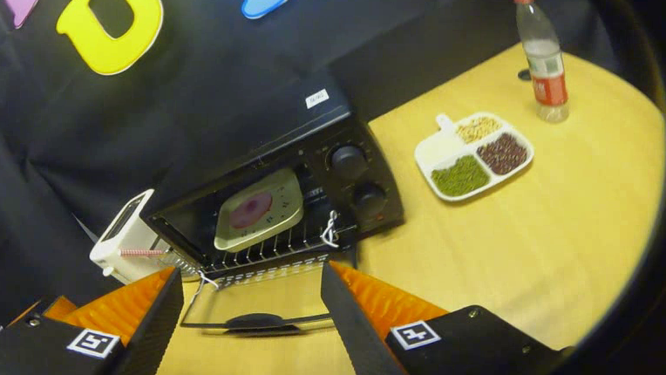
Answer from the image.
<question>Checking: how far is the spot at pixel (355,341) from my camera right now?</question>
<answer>10.1 cm</answer>
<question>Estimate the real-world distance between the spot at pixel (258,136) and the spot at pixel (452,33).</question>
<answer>48.1 cm</answer>
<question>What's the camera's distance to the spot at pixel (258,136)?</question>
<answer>34.3 cm</answer>
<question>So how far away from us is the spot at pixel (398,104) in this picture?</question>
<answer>58.3 cm</answer>
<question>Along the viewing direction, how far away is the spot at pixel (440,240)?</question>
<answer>32.8 cm</answer>
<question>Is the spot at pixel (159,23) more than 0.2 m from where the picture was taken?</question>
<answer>yes</answer>
